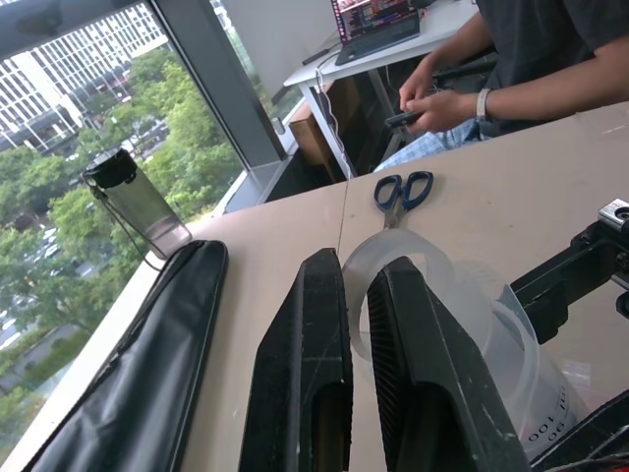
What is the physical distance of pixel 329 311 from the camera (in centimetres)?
7.1

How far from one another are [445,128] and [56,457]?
0.71 m

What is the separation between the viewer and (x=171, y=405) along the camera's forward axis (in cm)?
35.0

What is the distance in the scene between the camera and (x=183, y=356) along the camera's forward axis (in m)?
0.39

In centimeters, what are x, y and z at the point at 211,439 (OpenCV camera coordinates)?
(-8.7, 16.4, 32.6)

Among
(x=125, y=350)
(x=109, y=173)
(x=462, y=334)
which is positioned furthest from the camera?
(x=109, y=173)

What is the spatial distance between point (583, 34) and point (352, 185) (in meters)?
0.36

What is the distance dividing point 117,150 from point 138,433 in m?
0.39

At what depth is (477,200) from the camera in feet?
1.36

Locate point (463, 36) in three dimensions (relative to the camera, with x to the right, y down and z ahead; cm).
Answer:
(30.6, -42.9, 81.2)

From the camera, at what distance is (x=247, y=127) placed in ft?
3.71

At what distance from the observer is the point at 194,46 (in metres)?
1.00

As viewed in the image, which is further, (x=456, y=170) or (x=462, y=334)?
(x=456, y=170)

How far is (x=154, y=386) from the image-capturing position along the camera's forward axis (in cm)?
36.5

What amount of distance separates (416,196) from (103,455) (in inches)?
15.68

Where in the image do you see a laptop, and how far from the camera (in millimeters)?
[378, 22], 989 millimeters

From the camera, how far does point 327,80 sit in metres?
0.95

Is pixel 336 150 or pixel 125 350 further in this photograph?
pixel 336 150
